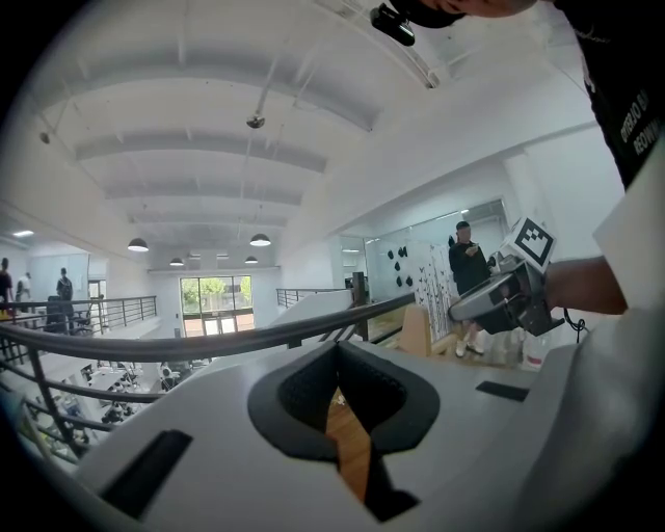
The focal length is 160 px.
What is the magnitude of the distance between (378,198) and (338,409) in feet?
7.930

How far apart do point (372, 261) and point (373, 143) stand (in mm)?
3141

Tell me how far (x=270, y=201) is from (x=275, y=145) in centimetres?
175.8

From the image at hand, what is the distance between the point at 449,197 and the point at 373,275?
2.883 metres

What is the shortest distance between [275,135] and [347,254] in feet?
11.481

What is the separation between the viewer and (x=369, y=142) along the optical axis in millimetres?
2221

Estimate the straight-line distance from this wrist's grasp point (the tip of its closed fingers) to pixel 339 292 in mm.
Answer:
2524

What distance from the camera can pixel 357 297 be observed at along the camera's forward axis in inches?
105.22

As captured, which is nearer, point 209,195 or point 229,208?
point 209,195

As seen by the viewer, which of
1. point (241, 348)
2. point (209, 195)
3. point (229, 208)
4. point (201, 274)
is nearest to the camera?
point (241, 348)

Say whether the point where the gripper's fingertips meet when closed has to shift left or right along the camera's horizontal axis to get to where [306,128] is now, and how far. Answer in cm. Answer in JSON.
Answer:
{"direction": "left", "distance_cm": 49.6}

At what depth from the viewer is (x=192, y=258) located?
15.780ft

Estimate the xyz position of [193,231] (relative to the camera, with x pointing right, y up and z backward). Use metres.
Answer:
(-5.138, 1.217, -4.577)

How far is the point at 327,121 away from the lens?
198.4cm

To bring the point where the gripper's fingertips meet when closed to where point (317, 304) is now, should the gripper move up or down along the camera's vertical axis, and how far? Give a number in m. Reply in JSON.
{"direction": "down", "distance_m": 0.556}

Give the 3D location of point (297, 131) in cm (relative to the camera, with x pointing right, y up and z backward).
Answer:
(-64.5, 237.3, -227.2)

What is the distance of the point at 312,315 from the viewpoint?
7.203ft

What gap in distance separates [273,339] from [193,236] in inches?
258.36

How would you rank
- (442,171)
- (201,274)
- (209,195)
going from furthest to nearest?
(201,274)
(209,195)
(442,171)

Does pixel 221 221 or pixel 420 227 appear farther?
pixel 221 221

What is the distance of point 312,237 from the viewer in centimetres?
402.7

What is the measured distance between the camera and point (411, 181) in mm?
1737

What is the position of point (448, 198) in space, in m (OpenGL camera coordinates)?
(1.973, 1.129, -2.246)

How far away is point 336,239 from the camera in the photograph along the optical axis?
386.0 cm

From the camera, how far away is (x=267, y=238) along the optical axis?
3748 millimetres

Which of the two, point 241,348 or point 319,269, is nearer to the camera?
point 241,348

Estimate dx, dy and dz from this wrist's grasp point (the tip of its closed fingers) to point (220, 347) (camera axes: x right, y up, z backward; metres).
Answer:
(-0.413, -0.246, -0.343)
